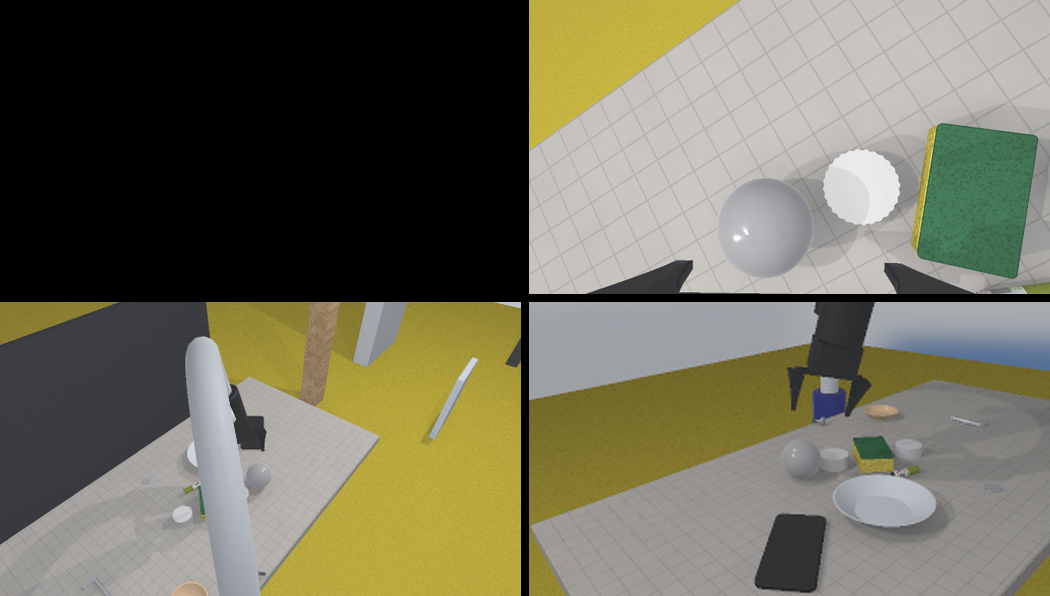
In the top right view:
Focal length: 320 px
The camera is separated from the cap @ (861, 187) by 0.221 metres.
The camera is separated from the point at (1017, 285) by 0.219 metres.
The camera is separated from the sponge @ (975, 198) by 0.198 metres.
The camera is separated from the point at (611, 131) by 0.293 metres.
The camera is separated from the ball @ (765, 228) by 0.191 metres.
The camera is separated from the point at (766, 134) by 0.261 metres.
